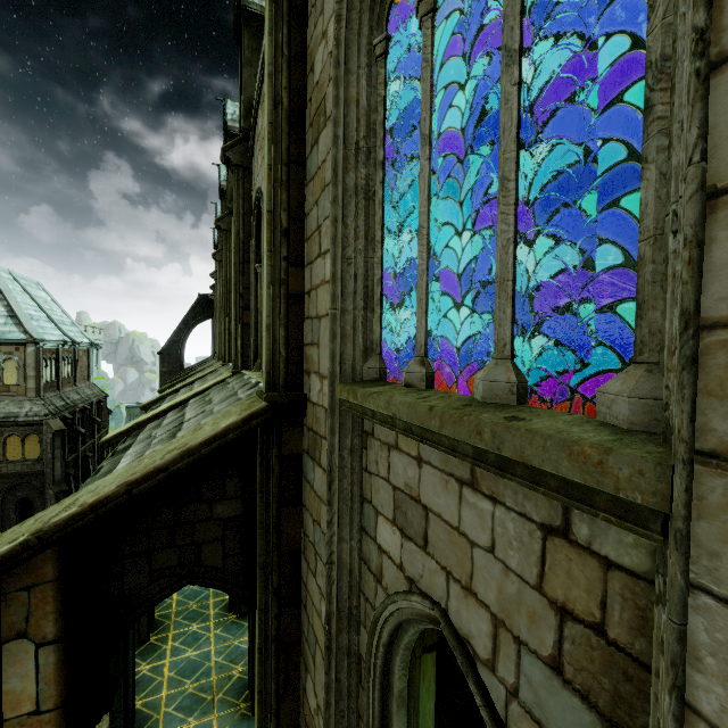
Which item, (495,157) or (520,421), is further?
(495,157)

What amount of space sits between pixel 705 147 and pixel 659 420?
904 mm

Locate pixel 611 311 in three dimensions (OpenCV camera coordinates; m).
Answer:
(4.75, -1.02, 6.99)

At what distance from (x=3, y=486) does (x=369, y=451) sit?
3287cm

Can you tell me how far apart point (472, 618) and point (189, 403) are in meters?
8.49

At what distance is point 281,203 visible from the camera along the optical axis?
479cm

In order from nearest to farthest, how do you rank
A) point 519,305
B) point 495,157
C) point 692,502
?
point 692,502 → point 519,305 → point 495,157

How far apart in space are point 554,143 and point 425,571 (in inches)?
703

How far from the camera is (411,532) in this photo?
120 inches

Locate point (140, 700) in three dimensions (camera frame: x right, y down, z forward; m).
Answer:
(-4.87, 7.32, 7.93)

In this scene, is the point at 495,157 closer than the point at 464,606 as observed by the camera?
No

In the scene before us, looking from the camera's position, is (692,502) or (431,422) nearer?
(692,502)

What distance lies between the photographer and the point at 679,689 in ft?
3.44

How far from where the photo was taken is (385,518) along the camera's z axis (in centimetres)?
348

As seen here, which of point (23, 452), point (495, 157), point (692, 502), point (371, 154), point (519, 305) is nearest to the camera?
point (692, 502)

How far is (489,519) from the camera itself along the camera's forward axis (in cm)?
221

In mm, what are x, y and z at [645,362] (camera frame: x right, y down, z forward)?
(1137, -7, 1470)

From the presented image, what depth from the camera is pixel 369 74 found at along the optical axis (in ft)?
12.5

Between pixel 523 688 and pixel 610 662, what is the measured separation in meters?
0.66

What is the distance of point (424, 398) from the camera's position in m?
2.59

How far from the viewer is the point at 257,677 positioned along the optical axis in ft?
16.5

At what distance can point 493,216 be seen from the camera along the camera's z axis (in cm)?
1969

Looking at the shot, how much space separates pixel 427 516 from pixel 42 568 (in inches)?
160
